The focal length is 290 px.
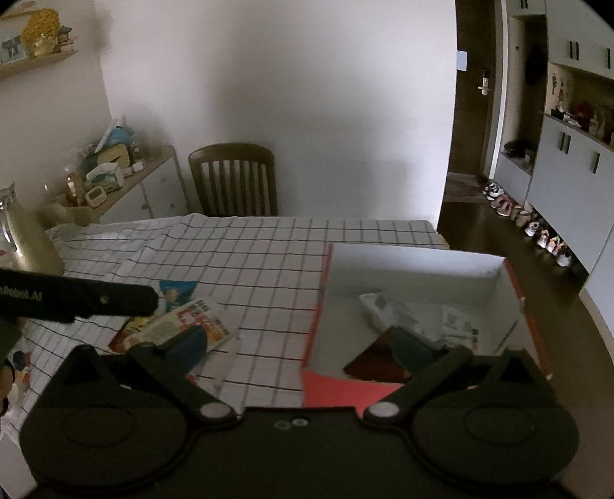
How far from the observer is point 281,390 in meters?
0.346

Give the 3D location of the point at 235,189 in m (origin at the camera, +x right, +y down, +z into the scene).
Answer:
(-0.305, -0.340, 1.277)

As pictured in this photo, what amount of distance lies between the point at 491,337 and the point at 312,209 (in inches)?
42.99

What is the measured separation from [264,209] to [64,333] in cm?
97.9

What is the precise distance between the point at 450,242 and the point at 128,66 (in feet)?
7.182

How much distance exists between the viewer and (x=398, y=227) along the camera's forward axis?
0.613 m

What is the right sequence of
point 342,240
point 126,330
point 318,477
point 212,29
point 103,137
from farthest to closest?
point 103,137 > point 212,29 > point 342,240 > point 126,330 > point 318,477

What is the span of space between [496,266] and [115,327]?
650mm

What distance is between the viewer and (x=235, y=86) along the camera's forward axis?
1.002 meters

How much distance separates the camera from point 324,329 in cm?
41.3

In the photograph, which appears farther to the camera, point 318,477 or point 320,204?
point 320,204

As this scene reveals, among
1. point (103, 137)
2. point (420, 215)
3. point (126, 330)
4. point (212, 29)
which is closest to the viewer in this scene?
point (126, 330)

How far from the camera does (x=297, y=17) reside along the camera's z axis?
31.32 inches

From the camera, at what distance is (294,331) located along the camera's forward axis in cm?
42.1

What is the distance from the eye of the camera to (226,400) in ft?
1.102

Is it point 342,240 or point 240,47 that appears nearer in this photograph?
point 342,240

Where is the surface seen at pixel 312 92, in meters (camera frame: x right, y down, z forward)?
(0.046, -0.685, 1.003)

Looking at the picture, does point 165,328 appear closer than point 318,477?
No

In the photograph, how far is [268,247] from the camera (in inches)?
23.15

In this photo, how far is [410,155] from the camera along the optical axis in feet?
3.692

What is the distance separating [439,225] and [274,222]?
1.707 meters

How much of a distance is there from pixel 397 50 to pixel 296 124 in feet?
1.744

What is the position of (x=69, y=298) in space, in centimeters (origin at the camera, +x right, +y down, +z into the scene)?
(-11.3, 1.7, 10.5)
